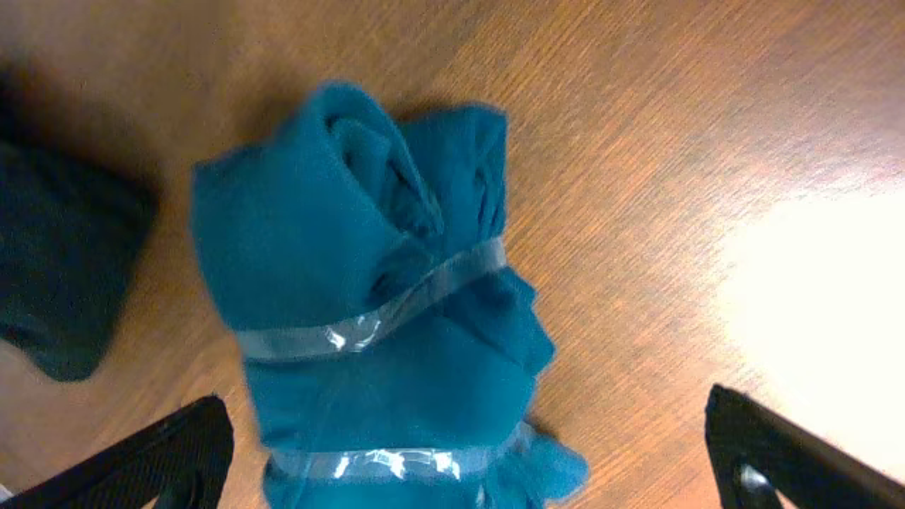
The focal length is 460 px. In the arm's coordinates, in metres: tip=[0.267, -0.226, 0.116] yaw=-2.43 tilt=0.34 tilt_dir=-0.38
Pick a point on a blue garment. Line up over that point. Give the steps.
Blue garment: pixel (334, 209)
Where the gripper would land: (488, 306)
Offset right in the picture ≈ -0.056 m
Offset up in the picture ≈ 0.041 m
Picture right, in the arm's axes = (cos(yaw), sin(yaw)) = (cos(-2.43), sin(-2.43)) = (-0.757, -0.653)
Picture up, in the arm's axes = (-sin(yaw), cos(yaw)) = (0.653, -0.757)
Move = offset right * picture right + offset up * picture up = -0.056 * (-0.757, -0.653) + 0.041 * (0.653, -0.757) = (0.069, 0.006) m
Goal = tip + move = (0.267, -0.226) + (0.069, 0.006) = (0.336, -0.220) m
Distance to move = sqrt(0.069^2 + 0.006^2) = 0.069 m
Already lined up (within 0.02 m)? 0.069 >= 0.02, so no
